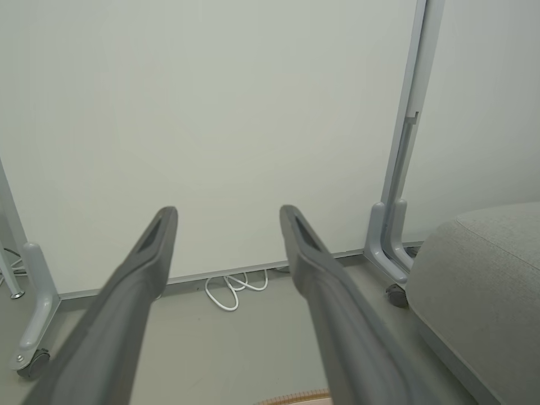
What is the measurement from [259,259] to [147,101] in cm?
53.2

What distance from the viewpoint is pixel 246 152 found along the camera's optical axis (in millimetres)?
686

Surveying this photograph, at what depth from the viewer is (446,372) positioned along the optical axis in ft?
2.117

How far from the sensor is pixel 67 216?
2.012 ft

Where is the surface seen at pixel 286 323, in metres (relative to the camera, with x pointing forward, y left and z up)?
(0.755, -0.044, -0.325)

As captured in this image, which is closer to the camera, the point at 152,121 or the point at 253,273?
the point at 152,121

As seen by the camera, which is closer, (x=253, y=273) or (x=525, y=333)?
(x=525, y=333)

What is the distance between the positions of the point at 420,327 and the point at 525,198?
2.538ft

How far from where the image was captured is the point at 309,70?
2.139ft

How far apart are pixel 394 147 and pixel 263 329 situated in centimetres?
61.9

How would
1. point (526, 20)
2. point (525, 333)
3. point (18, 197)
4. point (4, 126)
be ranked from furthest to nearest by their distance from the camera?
point (526, 20)
point (18, 197)
point (4, 126)
point (525, 333)

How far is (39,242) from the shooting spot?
2.027 feet

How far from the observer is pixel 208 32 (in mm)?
554

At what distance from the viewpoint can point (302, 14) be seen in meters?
0.597

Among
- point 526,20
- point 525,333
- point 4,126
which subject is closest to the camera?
point 525,333

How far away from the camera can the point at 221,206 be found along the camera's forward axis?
72.7cm

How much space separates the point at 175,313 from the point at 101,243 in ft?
0.928

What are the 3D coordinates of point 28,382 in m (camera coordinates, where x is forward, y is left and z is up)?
(0.531, 0.524, -0.398)

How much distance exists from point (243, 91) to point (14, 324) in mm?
889

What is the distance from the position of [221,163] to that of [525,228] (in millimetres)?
607

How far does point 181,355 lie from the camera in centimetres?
64.5

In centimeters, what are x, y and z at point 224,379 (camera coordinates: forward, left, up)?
(60.3, 10.0, -39.1)

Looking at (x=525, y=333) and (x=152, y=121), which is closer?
(x=525, y=333)
